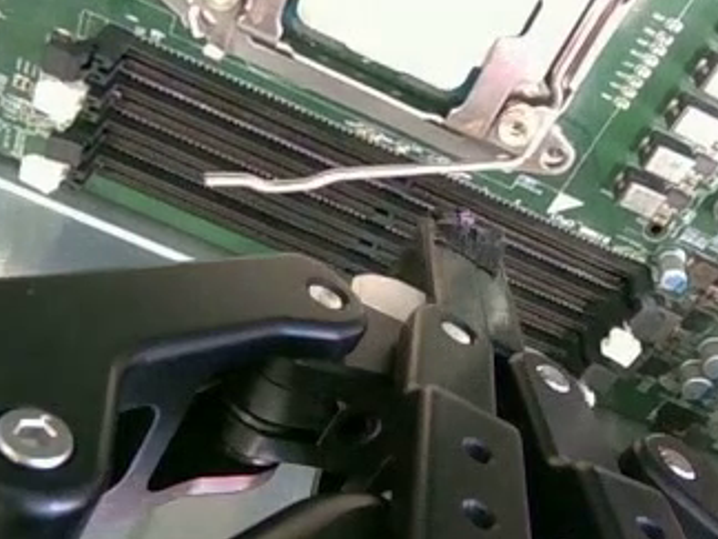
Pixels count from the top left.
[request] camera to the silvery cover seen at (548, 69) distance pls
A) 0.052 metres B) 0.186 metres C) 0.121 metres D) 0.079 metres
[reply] B) 0.186 metres
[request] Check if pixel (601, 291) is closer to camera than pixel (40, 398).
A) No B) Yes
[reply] A) No
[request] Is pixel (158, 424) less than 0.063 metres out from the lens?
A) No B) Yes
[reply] A) No
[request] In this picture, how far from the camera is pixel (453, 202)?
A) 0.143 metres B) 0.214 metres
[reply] B) 0.214 metres
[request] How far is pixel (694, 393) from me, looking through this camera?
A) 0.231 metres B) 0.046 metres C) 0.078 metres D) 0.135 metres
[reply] A) 0.231 metres
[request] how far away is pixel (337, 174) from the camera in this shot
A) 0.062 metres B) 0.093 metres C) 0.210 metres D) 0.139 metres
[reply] C) 0.210 metres
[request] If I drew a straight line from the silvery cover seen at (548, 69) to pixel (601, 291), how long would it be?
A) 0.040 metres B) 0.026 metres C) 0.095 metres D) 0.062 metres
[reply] D) 0.062 metres
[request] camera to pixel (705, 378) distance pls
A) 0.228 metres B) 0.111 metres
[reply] A) 0.228 metres
